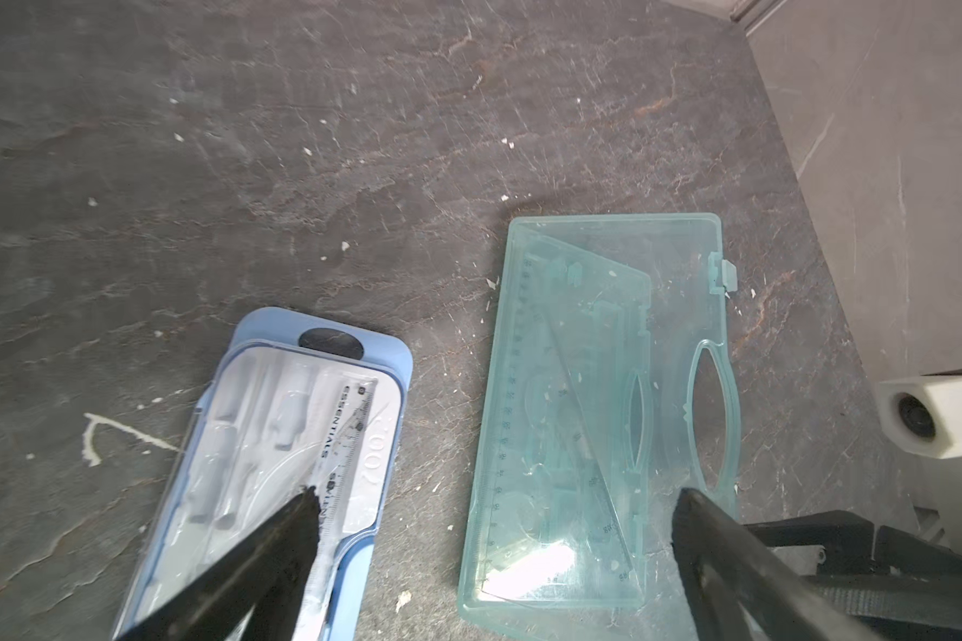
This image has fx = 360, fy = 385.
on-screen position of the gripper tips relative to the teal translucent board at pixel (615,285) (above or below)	below
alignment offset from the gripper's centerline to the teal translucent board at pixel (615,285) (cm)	right: 11.2, down: 4.7
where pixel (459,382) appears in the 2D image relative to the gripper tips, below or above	above
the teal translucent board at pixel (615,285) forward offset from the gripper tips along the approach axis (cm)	25.4
